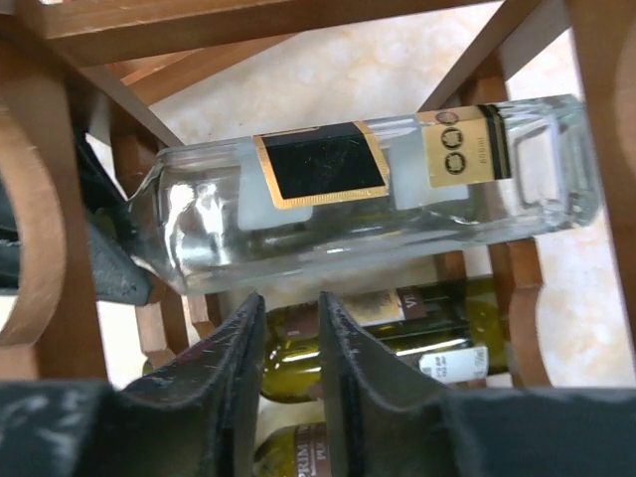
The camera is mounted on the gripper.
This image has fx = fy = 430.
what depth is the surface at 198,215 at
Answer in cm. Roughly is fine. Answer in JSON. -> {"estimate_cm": 18}
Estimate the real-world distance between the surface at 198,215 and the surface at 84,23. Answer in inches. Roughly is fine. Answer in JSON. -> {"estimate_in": 3}
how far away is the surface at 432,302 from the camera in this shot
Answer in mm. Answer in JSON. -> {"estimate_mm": 318}
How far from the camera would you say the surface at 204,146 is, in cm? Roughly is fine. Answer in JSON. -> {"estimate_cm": 19}
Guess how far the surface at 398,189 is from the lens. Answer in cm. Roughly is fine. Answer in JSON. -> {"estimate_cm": 19}
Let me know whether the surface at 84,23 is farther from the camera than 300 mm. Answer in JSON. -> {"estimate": false}
